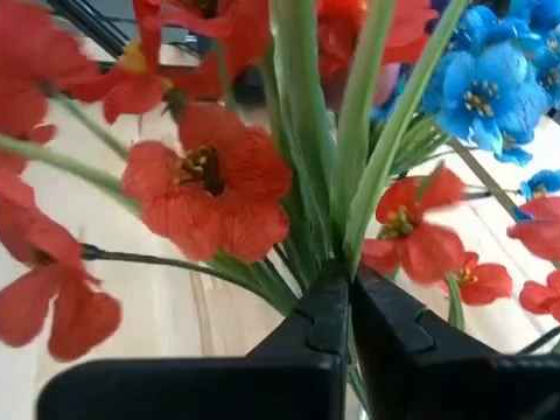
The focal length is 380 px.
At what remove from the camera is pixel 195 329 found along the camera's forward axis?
1.149ft

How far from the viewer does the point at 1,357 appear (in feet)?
1.02

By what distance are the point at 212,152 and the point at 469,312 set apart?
41.0 cm

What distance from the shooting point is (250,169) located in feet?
0.35

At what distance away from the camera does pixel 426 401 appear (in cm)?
5.1

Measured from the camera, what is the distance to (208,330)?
13.83 inches

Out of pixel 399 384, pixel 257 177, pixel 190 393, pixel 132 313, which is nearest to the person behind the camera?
pixel 190 393

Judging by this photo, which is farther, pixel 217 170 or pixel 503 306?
pixel 503 306

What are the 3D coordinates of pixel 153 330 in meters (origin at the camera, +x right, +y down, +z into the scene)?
(-0.110, 0.106, 0.343)

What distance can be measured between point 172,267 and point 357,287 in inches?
13.03

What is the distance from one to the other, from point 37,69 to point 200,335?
0.27 meters

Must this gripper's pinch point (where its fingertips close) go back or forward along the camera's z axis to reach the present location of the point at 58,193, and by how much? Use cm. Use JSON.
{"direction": "forward", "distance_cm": 32.2}

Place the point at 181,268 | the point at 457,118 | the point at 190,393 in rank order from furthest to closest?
the point at 181,268, the point at 457,118, the point at 190,393

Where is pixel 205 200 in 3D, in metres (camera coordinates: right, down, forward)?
(-0.020, -0.003, 0.109)

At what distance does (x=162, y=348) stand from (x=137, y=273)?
0.08 m

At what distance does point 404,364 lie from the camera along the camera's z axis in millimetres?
59

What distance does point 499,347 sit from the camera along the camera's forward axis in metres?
0.39

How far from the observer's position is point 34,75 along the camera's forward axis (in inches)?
4.98

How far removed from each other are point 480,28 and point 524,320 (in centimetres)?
38.6

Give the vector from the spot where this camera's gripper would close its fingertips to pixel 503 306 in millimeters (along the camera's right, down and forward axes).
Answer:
(248, 98, 321)

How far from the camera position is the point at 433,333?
62 mm

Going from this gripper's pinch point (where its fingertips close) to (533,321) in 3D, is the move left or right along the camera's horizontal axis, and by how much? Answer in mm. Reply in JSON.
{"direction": "right", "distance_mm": 281}

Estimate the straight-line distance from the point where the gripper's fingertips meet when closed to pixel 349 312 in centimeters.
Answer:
2.7

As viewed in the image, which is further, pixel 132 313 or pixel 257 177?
pixel 132 313

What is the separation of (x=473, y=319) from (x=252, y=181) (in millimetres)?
399

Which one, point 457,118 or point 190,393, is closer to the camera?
point 190,393

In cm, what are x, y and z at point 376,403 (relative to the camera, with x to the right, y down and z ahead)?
(2.0, 4.0, 7.6)
